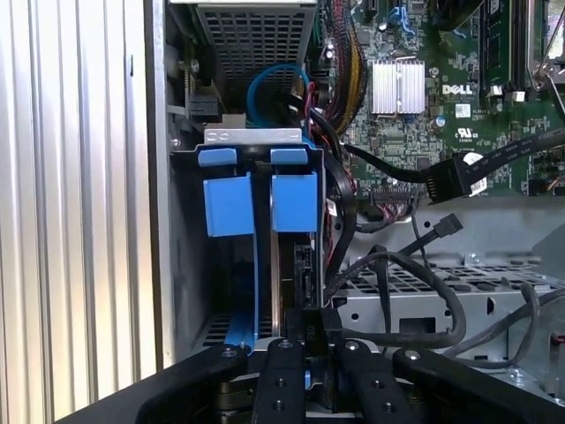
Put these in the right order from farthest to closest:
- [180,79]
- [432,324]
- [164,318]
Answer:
[432,324] → [180,79] → [164,318]

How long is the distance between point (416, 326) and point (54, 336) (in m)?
0.30

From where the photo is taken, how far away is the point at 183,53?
16.9 cm

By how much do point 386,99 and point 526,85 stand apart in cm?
12.1

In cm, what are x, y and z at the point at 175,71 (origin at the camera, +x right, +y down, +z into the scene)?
(-5.0, -6.7, 16.2)

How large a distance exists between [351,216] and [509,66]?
19.2 cm

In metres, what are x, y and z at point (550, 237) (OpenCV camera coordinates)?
(0.202, 0.016, 0.261)

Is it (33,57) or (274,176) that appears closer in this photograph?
(274,176)

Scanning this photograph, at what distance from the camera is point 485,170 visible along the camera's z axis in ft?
0.47

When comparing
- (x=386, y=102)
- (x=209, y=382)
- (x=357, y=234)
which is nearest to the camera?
(x=209, y=382)

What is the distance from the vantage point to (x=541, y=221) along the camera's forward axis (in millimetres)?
316

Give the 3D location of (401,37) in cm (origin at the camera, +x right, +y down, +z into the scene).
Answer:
(9.9, -14.9, 29.0)

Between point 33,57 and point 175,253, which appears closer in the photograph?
point 175,253

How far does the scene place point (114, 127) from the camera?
305 millimetres

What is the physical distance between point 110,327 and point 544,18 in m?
0.46

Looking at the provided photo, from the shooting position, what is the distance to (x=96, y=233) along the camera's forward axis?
30.7cm

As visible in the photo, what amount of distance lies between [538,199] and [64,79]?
43.6cm

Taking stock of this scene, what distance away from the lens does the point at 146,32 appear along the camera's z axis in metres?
0.14

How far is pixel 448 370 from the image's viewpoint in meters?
0.10

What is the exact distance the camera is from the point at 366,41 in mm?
289

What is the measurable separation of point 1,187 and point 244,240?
219 mm

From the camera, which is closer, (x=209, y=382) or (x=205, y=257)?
(x=209, y=382)

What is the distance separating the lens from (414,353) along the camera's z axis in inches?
4.14
